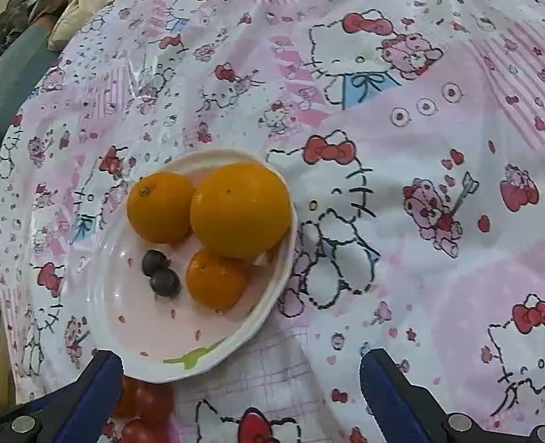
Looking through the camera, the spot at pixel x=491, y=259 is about 17.3 centimetres away.
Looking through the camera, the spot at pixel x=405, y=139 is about 21.6 centimetres away.
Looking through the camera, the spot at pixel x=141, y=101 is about 43.6 centimetres away.
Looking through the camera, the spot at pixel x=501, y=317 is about 14.7 centimetres away.
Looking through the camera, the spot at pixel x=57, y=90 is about 47.0 centimetres away.
